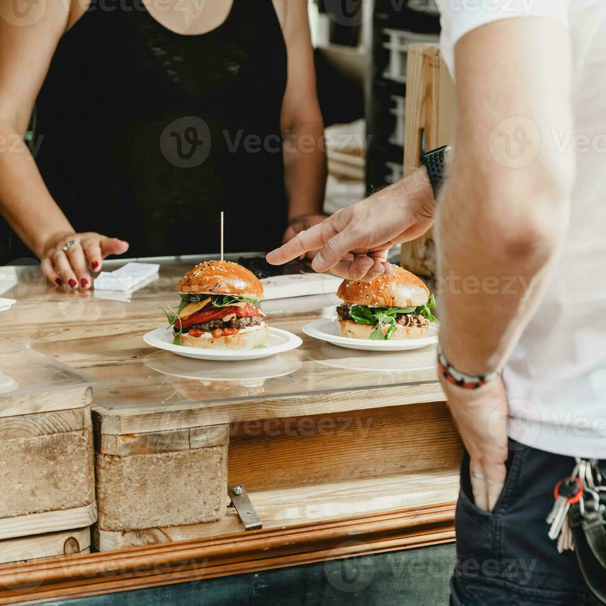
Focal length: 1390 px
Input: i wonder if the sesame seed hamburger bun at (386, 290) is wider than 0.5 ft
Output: no
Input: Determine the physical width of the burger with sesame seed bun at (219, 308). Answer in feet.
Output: about 0.4 ft
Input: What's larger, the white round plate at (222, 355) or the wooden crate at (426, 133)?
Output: the wooden crate
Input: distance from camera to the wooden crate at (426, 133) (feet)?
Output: about 6.8 ft
